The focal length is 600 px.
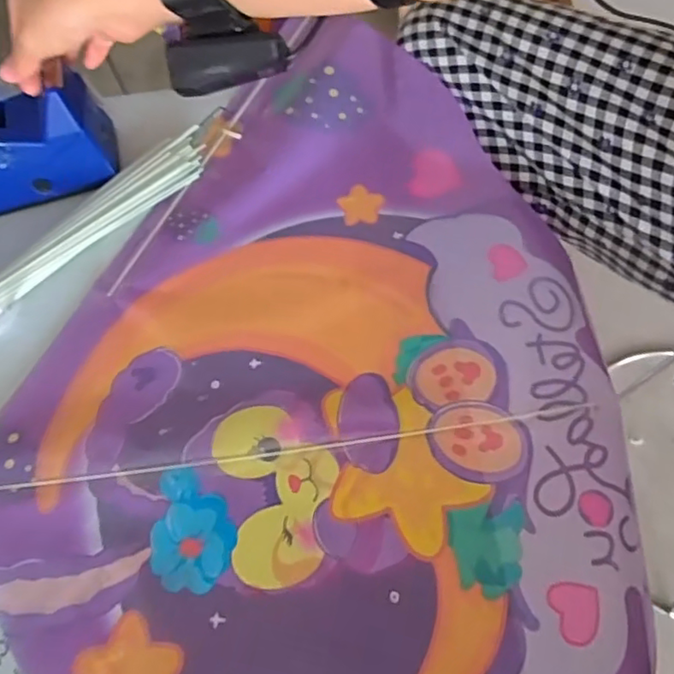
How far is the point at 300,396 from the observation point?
41.8cm

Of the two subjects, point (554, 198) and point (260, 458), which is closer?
point (260, 458)

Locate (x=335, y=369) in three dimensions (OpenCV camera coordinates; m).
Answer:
(-0.001, 0.020, 0.426)

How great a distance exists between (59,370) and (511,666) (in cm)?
34.5

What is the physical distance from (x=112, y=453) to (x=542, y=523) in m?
0.278

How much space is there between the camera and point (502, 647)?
1.177 ft

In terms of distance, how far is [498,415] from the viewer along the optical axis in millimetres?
405

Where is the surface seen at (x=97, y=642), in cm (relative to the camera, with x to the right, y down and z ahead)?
(-13.9, 17.4, 37.5)

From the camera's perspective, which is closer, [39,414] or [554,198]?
[39,414]

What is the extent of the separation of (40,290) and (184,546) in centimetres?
21.5

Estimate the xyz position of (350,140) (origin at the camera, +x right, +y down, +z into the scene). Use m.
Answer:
(0.011, -0.169, 0.490)

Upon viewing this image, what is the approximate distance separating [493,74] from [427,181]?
0.094 meters

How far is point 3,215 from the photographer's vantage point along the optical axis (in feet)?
1.610

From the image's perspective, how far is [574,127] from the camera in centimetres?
41.7

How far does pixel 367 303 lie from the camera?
1.458ft

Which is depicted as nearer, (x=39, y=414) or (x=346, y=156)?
(x=39, y=414)

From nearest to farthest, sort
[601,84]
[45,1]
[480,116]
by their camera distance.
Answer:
[45,1], [601,84], [480,116]

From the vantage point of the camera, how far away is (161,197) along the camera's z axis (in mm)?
475

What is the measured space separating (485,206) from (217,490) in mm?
279

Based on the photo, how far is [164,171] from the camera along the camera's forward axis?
0.476 m

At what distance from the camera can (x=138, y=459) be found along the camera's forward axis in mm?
405

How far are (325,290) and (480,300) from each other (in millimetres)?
114

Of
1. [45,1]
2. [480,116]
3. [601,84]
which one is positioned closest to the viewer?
[45,1]
